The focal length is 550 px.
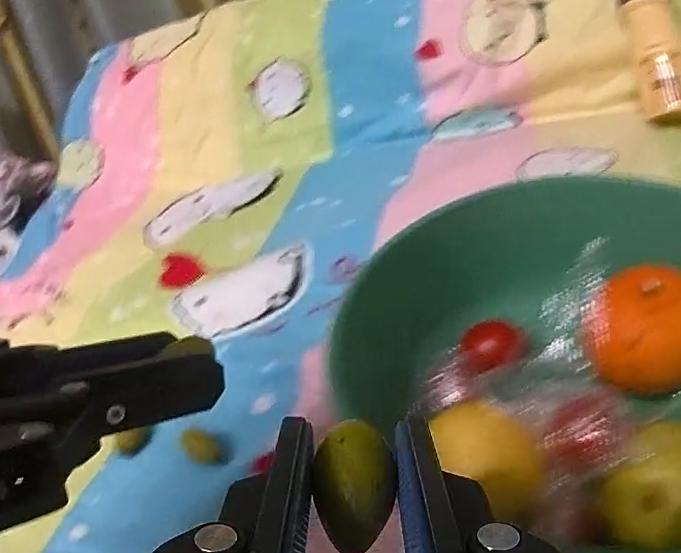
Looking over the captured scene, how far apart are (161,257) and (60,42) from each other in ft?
2.971

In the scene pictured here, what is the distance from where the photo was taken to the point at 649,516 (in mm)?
146

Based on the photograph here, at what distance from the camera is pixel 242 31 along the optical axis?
0.663 metres

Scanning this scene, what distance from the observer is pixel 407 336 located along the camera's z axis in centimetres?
26.2

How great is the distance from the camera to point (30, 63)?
1105 millimetres

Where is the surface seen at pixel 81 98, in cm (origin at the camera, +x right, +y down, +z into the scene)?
(-40.5, -28.0, 75.9)

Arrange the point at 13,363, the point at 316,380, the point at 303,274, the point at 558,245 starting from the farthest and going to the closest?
the point at 303,274, the point at 316,380, the point at 558,245, the point at 13,363

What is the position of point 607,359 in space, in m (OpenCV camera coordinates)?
(0.119, 0.036, 0.223)

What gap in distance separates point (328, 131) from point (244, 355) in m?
0.385

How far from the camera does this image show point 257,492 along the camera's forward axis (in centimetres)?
9.7

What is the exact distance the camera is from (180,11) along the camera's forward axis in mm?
1088

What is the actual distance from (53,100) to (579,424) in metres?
1.275

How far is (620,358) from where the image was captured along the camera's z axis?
0.714 ft

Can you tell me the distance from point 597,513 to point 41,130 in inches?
56.92

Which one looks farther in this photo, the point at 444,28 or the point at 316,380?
the point at 444,28

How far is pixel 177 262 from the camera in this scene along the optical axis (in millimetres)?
490

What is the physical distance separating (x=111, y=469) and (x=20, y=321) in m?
0.305

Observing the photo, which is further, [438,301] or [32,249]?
[32,249]

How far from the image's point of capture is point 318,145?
65.9 cm

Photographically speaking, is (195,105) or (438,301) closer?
(438,301)

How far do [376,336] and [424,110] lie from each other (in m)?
0.428

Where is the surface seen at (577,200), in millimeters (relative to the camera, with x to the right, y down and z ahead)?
(123, -40, 265)

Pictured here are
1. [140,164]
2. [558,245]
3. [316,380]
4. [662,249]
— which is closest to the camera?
[662,249]
